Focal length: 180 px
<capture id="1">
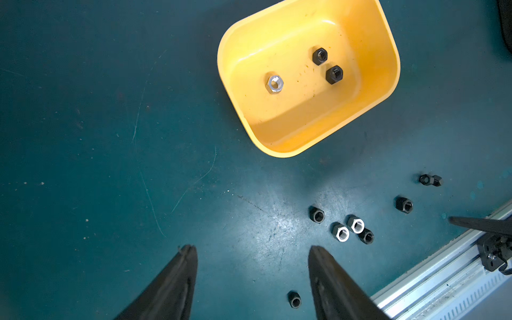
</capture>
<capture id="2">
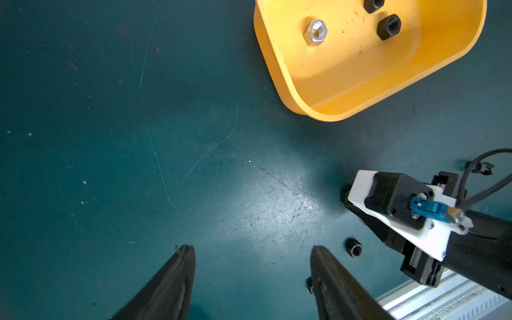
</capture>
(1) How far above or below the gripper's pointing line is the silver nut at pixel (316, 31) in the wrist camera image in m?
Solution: Up: 0.115 m
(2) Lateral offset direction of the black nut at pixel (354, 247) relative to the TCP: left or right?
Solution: Right
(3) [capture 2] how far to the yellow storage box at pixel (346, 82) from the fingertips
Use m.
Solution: 0.239 m
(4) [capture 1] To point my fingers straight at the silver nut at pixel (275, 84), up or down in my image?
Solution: Up
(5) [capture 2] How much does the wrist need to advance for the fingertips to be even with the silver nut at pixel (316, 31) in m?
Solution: 0.203 m
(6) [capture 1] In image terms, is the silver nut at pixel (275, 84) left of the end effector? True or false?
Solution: False
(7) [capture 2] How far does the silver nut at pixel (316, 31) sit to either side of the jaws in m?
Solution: Right: 0.079 m
